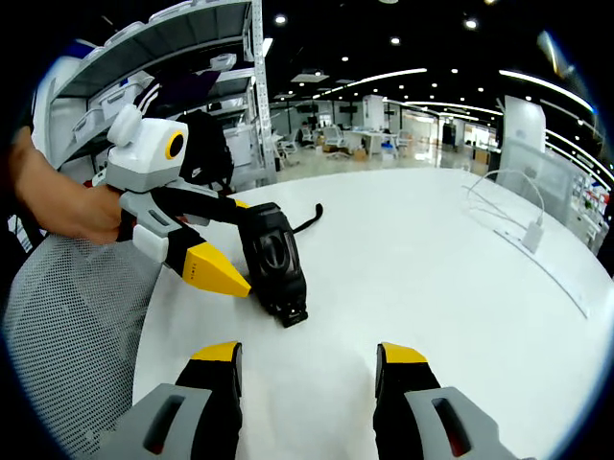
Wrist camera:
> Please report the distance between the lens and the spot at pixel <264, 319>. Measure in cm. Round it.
18 cm.
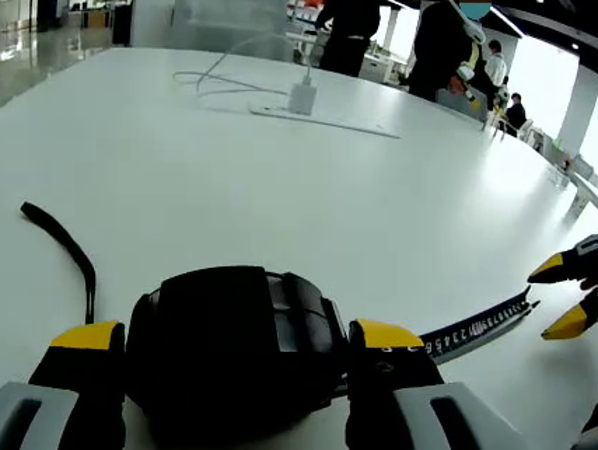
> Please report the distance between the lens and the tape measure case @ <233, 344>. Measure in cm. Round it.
7 cm.
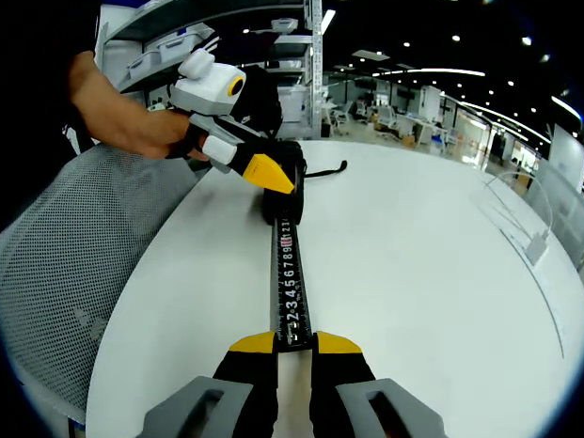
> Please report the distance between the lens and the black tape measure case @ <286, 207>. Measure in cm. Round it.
22 cm.
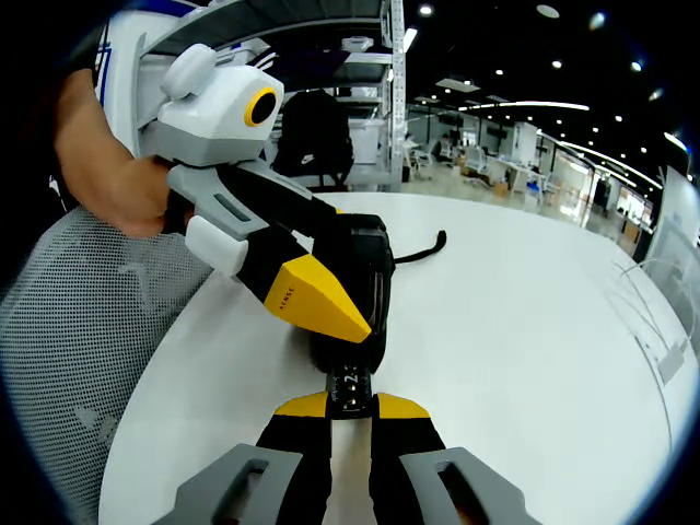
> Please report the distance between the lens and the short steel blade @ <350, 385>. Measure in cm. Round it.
11 cm.
